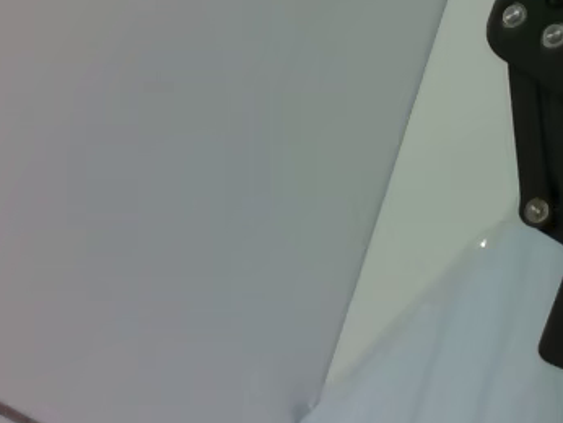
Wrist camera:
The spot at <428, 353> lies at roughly 44.0 centimetres from the camera.
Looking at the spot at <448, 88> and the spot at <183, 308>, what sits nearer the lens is the spot at <183, 308>.
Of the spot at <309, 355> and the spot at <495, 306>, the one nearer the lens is the spot at <495, 306>.
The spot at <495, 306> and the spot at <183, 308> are 14.9 centimetres apart.
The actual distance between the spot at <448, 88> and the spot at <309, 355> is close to 18.1 centimetres.
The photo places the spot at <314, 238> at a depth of 53.0 centimetres.
